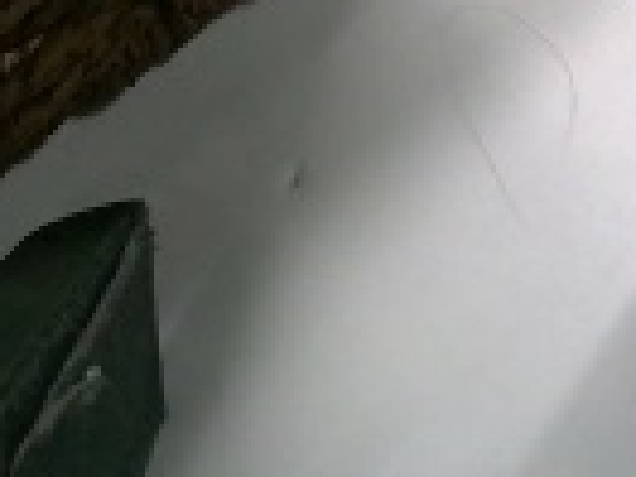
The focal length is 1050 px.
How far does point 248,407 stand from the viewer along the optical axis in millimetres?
105

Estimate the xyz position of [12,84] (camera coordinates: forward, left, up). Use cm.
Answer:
(10.7, 3.1, 1.6)

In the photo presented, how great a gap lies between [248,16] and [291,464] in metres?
0.056

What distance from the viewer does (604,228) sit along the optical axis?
11.2cm

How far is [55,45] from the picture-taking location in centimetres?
10.8

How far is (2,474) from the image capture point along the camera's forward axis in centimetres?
6.4

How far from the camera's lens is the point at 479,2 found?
128 millimetres

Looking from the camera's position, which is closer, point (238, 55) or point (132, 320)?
point (132, 320)

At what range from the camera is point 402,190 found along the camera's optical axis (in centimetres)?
11.6

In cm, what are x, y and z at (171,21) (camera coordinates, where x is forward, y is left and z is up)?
(11.8, 1.6, 2.4)

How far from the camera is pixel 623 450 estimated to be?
101mm

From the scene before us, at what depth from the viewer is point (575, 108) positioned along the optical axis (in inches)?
4.72

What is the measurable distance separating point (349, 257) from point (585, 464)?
32 mm

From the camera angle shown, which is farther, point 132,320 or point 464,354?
point 464,354

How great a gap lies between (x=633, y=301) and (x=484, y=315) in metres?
0.016

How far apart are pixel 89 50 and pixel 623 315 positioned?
6.3cm

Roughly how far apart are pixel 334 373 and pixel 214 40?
45 mm

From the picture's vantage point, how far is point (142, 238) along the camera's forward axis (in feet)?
0.290

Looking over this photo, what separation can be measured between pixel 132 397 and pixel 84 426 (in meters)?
0.010

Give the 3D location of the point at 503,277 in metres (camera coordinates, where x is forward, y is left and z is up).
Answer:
(0.110, -0.020, -0.004)
